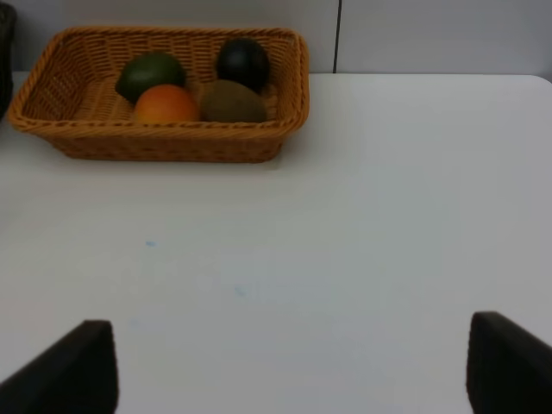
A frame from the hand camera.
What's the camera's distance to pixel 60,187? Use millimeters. It's 528 mm away.
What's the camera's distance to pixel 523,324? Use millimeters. It's 107 mm away.
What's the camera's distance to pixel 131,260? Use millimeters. It's 464 mm away.
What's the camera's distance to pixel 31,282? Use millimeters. It's 451 mm away.
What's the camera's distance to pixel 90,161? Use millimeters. It's 552 mm away.
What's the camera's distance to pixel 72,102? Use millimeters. It's 605 mm away.
